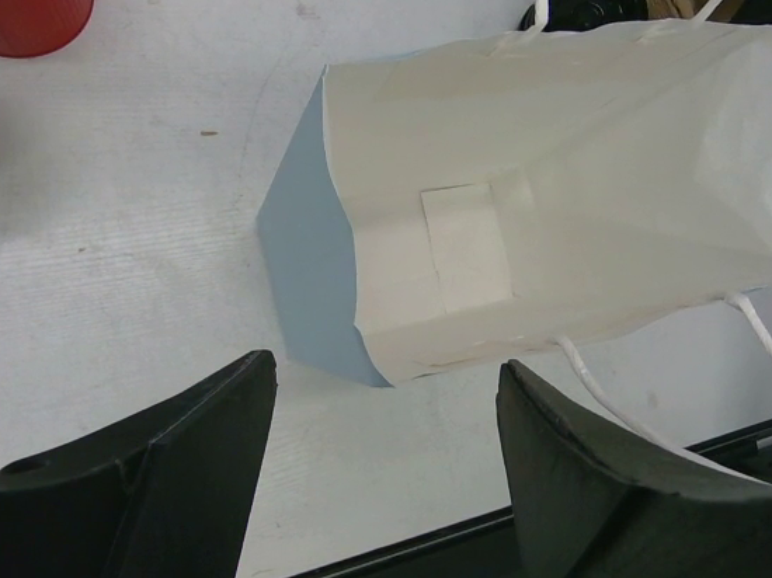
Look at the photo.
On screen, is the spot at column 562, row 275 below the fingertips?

No.

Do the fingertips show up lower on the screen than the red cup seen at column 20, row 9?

Yes.

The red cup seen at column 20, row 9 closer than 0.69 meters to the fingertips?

Yes.

